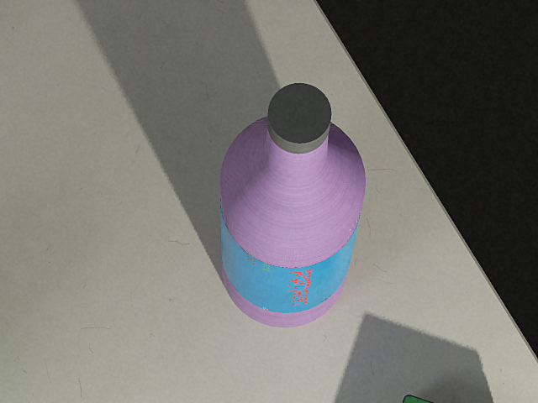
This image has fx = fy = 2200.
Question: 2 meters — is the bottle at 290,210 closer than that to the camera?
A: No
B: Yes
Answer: B

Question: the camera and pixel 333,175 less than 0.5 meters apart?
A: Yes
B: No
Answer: B

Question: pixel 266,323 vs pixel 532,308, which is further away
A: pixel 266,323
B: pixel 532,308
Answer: B

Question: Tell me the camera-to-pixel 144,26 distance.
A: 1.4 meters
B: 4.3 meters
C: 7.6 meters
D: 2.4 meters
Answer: A

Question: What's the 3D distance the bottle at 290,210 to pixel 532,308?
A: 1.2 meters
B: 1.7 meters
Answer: A

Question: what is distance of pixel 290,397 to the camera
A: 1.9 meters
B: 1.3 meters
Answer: B

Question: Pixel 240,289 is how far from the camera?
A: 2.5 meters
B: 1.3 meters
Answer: B

